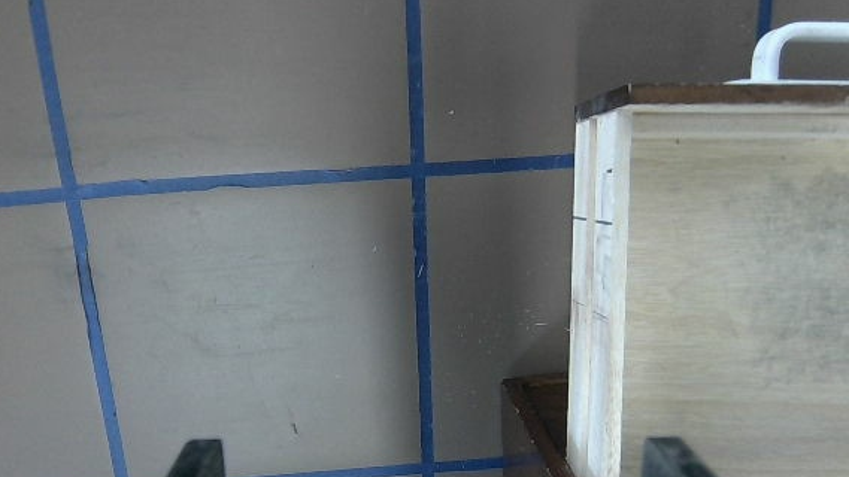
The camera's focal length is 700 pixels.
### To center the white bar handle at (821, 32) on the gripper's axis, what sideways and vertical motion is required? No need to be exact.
Right: 20 cm, up: 12 cm.

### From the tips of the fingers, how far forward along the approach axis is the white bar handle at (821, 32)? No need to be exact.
22 cm.

